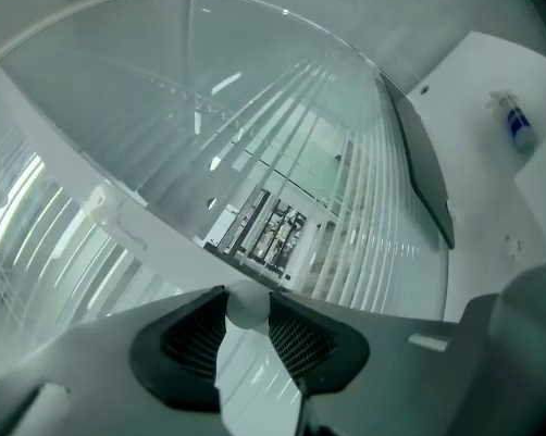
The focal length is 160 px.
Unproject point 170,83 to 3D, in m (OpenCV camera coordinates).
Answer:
(-0.138, -0.191, 0.160)

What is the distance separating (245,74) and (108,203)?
0.942ft

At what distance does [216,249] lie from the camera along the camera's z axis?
0.128 metres

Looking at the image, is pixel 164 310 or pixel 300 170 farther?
pixel 300 170

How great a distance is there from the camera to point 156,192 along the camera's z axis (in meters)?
0.121

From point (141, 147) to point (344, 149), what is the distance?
0.279 m

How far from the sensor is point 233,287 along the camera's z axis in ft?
0.358

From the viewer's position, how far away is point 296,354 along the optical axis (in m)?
0.078

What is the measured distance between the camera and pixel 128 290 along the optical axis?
3.69 inches

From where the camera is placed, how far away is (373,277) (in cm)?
19.0

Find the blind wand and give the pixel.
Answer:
(247, 306)

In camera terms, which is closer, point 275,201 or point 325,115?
point 275,201

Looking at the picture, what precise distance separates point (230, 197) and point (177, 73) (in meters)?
0.224

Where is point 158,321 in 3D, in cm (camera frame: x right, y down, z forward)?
(-4.7, 4.5, 5.3)

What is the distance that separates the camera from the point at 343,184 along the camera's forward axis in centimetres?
22.1

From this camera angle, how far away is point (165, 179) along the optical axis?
0.129 m

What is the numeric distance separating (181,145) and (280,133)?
0.415ft
